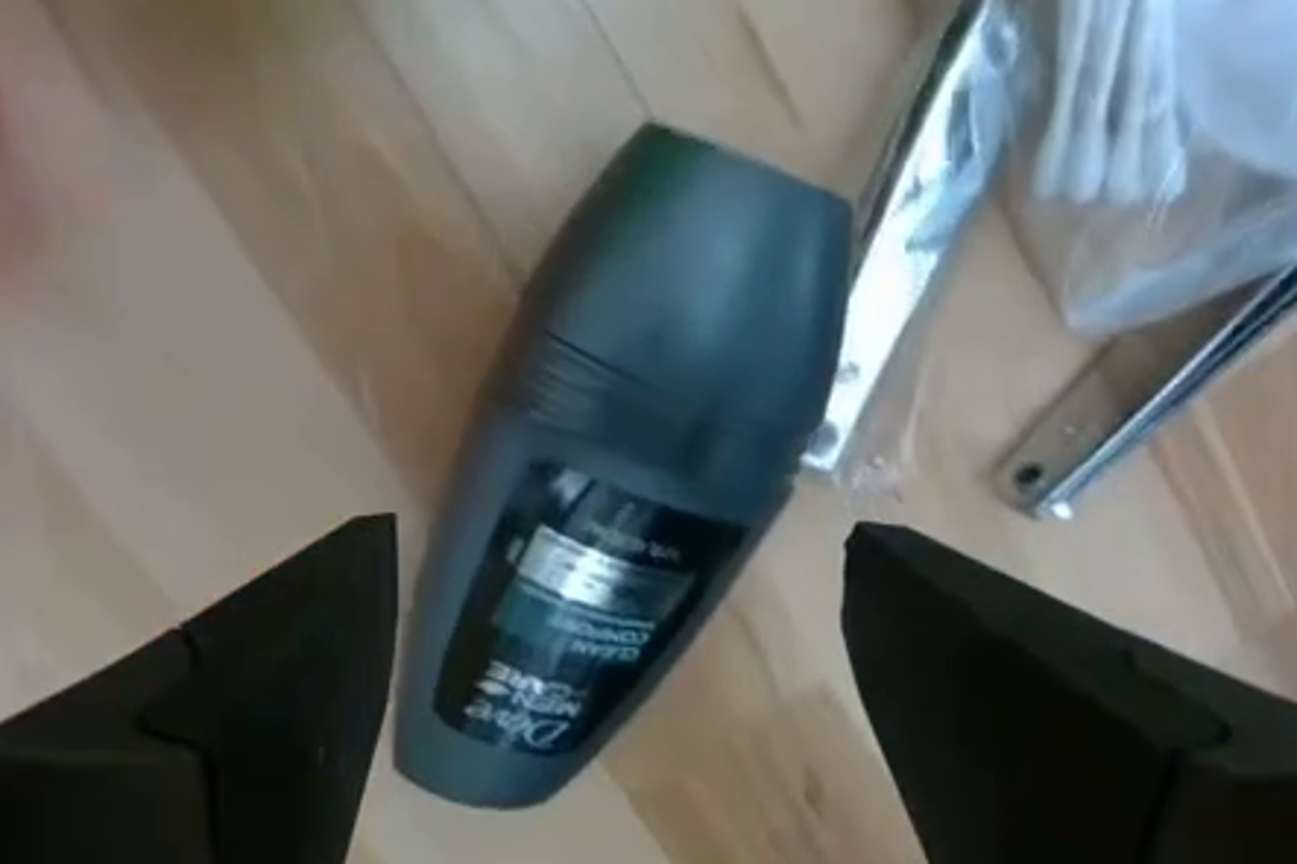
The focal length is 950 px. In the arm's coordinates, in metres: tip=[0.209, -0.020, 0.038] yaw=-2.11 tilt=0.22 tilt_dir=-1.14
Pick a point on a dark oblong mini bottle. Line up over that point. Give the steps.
Dark oblong mini bottle: pixel (616, 546)
Going straight down, the gripper lands at: (594, 508)
Gap right in the picture ≈ 0.003 m
Gap up in the picture ≈ -0.005 m
Picture right, in the arm's axes = (cos(yaw), sin(yaw)) = (cos(-2.11), sin(-2.11)) = (-0.513, -0.858)
Picture up, in the arm's axes = (-sin(yaw), cos(yaw)) = (0.858, -0.513)
Move = gap right × picture right + gap up × picture up = 0.003 × (-0.513, -0.858) + (-0.005) × (0.858, -0.513) = (-0.006, 0.000) m
Target = tip + move = (0.209, -0.020) + (-0.006, 0.000) = (0.203, -0.020) m
Length of the move = √((-0.006)² + 0.000²) = 0.006 m
Lined up before moving (within 0.02 m)? 0.006 < 0.02, so yes
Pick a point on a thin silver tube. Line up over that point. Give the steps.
Thin silver tube: pixel (903, 206)
Going straight down, the gripper lands at: (594, 508)
Gap right in the picture ≈ 0.054 m
Gap up in the picture ≈ 0.040 m
Picture right, in the arm's axes = (cos(yaw), sin(yaw)) = (cos(-2.11), sin(-2.11)) = (-0.513, -0.858)
Picture up, in the arm's axes = (-sin(yaw), cos(yaw)) = (0.858, -0.513)
Move = gap right × picture right + gap up × picture up = 0.054 × (-0.513, -0.858) + 0.040 × (0.858, -0.513) = (0.007, -0.067) m
Target = tip + move = (0.209, -0.020) + (0.007, -0.067) = (0.216, -0.087) m
Length of the move = √(0.007² + (-0.067)²) = 0.067 m
Lined up before moving (within 0.02 m)? 0.067 ≥ 0.02, so no
